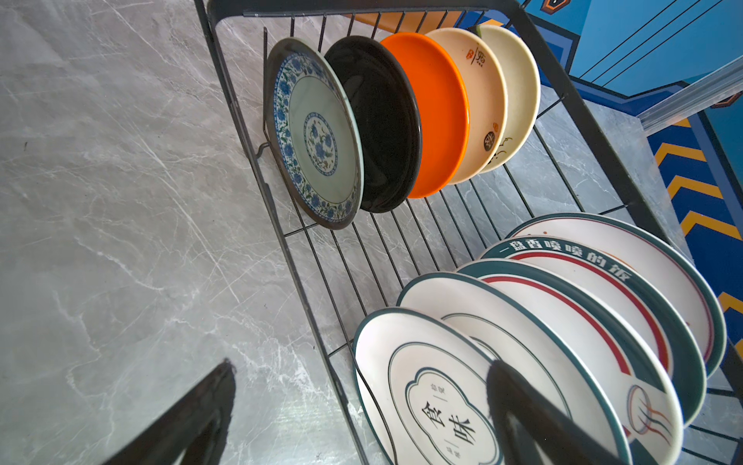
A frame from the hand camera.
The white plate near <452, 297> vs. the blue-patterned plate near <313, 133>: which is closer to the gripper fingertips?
The white plate
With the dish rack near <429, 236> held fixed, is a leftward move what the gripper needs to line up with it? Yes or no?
No
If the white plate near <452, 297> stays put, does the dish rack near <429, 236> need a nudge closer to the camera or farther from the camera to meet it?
Closer
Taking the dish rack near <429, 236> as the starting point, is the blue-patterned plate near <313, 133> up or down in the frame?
Up
